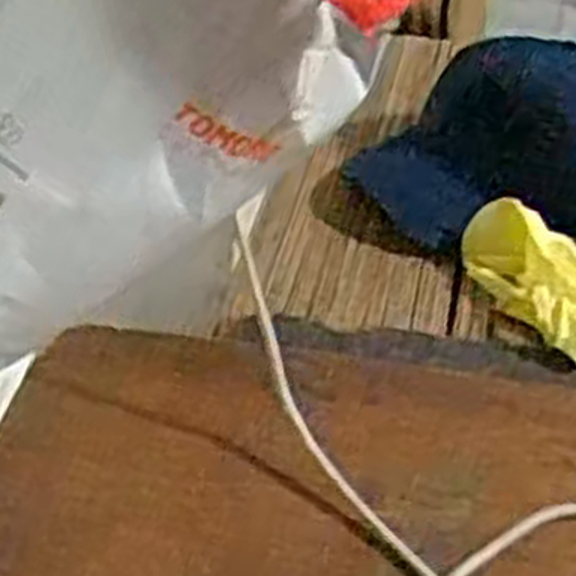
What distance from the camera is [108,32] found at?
41.8 centimetres

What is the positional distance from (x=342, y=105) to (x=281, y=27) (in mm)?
72

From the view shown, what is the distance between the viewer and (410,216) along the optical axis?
101.5cm

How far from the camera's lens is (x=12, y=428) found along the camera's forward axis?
79.1cm

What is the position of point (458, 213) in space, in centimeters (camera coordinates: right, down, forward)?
(14.0, -6.1, 100.8)

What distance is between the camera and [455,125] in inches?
40.41

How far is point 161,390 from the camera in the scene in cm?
83.0

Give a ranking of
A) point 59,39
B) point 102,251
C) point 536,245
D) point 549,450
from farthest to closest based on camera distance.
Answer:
point 536,245
point 549,450
point 102,251
point 59,39

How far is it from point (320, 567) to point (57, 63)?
40.6 cm

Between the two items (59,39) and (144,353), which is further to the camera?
(144,353)

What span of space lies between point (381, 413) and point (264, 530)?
4.85 inches

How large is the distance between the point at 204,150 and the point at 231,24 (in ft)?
0.17

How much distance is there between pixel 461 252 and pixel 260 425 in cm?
23.6

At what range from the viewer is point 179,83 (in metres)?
0.43

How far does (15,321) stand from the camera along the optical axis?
0.49m

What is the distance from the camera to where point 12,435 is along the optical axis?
0.79 meters

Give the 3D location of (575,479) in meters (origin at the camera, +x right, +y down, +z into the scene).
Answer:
(0.183, 0.122, 0.789)

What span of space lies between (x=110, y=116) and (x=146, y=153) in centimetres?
2.0

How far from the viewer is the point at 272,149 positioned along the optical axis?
1.527 ft

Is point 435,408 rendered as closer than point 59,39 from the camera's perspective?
No

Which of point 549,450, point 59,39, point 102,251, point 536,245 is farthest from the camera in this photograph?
point 536,245

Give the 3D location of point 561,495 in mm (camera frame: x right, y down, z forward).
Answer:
(171, 131, 775)

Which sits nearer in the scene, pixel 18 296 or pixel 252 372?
pixel 18 296
